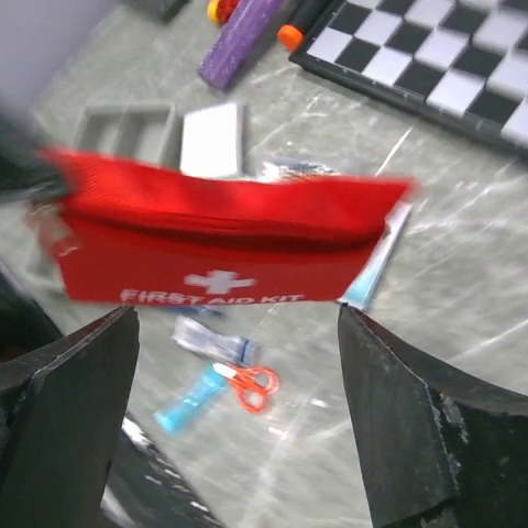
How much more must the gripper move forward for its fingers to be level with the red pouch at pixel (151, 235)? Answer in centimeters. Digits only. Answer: 5.5
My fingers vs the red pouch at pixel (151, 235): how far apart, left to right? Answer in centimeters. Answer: 4.2 left
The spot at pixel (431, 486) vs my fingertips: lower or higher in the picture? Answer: lower
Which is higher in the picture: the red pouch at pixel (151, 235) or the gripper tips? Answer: the red pouch at pixel (151, 235)
